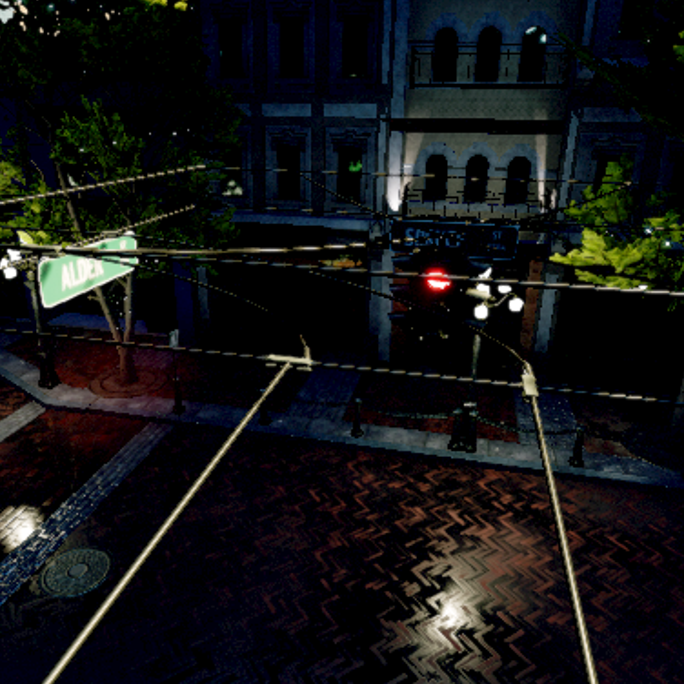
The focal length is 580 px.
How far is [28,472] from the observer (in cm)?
1092

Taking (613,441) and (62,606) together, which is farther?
(613,441)

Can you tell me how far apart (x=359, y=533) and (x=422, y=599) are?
1579 mm

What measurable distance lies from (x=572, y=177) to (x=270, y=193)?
295 inches

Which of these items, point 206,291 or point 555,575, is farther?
point 206,291

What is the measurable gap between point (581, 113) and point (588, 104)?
0.23 meters

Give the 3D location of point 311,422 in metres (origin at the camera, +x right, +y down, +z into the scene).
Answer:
(-0.64, 1.71, 12.62)

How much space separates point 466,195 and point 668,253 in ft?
15.7

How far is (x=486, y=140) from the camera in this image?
13.8m

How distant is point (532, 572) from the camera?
891cm

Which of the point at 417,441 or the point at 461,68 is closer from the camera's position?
the point at 417,441

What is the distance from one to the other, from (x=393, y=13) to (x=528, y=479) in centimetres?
1052

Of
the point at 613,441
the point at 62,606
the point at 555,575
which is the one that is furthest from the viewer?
the point at 613,441

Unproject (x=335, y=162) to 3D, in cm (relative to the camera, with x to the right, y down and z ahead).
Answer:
(-15, -460, 1467)

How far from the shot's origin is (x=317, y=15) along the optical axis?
44.8 feet

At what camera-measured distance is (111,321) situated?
13607mm

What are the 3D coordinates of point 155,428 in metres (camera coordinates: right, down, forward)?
(-3.99, 1.82, 12.51)

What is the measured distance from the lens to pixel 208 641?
25.0 feet

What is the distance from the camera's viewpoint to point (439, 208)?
1455 centimetres

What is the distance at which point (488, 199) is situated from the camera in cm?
1302

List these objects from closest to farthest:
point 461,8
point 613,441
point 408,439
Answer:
point 613,441
point 408,439
point 461,8

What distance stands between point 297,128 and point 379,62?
257 cm

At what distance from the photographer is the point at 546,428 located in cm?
1264
